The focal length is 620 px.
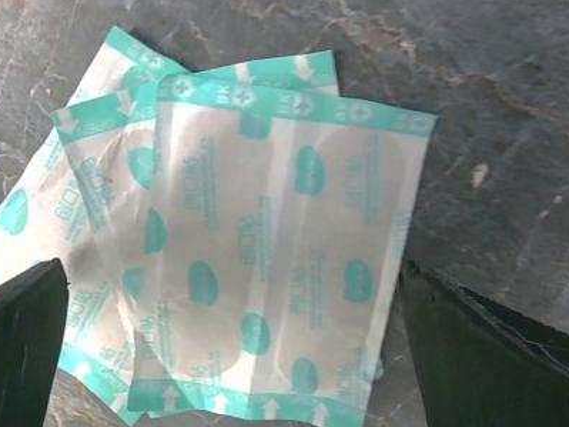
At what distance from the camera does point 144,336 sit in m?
0.163

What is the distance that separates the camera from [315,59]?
0.456ft

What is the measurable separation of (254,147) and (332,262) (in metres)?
0.036

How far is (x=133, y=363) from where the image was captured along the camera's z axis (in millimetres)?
166

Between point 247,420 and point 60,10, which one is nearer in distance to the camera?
point 60,10

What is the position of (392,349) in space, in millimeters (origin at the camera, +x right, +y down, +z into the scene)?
(29, 36, 168)

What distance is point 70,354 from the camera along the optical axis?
166 mm

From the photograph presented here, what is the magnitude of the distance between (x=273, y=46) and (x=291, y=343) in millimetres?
77

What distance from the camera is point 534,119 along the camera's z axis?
5.81 inches

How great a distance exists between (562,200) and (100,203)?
11.3cm

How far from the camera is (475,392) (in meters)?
0.107

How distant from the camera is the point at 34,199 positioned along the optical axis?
0.498ft

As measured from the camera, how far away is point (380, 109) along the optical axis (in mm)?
143

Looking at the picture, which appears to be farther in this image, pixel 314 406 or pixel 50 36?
pixel 314 406

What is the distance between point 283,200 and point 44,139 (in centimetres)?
6.0

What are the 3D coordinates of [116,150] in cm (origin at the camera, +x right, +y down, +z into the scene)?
(-4.1, -1.5, 14.7)

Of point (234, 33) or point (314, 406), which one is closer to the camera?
point (234, 33)

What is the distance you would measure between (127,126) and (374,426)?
106 millimetres

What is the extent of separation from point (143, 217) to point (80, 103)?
0.105 ft

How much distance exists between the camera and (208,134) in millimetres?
143

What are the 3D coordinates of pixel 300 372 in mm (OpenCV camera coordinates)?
(4, 42, 167)
